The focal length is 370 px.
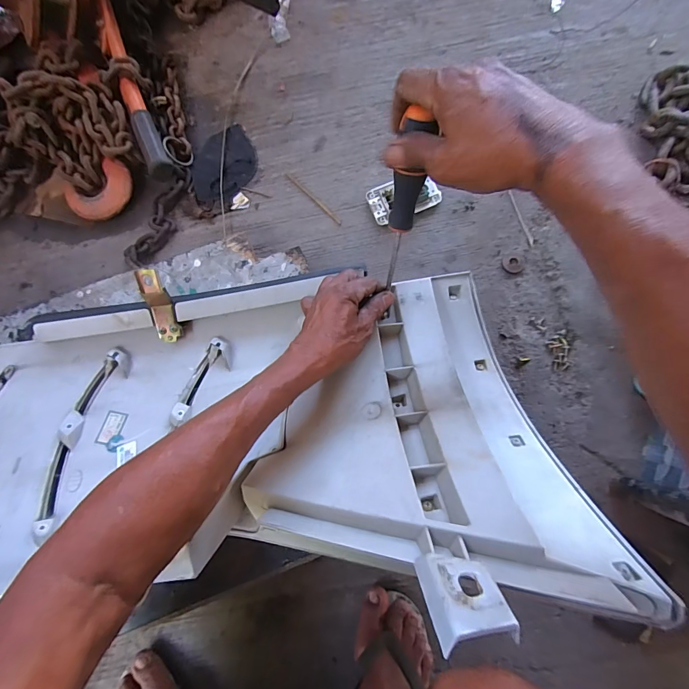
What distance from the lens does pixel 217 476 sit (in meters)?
0.299

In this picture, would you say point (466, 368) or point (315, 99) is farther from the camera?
point (315, 99)

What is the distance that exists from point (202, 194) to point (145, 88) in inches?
7.41

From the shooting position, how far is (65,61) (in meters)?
0.588

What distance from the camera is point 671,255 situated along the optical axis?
0.598 ft

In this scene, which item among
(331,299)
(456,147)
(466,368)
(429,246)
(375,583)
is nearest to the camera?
(456,147)

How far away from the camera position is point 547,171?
0.210 metres

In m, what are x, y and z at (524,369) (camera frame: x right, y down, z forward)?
(0.268, 0.037, 0.547)

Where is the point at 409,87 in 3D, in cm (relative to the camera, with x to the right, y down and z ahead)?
(4.7, -18.4, 26.4)

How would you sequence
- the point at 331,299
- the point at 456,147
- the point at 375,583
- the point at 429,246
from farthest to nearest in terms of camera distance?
1. the point at 429,246
2. the point at 375,583
3. the point at 331,299
4. the point at 456,147

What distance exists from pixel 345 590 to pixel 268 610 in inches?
4.34

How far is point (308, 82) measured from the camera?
0.639 m

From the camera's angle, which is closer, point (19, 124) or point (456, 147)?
point (456, 147)

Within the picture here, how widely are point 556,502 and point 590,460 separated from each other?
9.98 inches

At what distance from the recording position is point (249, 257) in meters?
0.551

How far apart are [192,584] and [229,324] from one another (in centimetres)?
32.9

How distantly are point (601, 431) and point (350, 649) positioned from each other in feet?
1.494

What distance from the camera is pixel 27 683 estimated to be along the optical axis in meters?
0.179

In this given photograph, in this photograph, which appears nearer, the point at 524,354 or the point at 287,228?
the point at 524,354

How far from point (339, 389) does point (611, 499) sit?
1.387 ft

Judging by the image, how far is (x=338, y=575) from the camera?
515mm

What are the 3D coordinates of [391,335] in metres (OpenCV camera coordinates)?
(0.058, -0.011, 0.453)

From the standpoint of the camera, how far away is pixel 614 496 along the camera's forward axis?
0.513 m
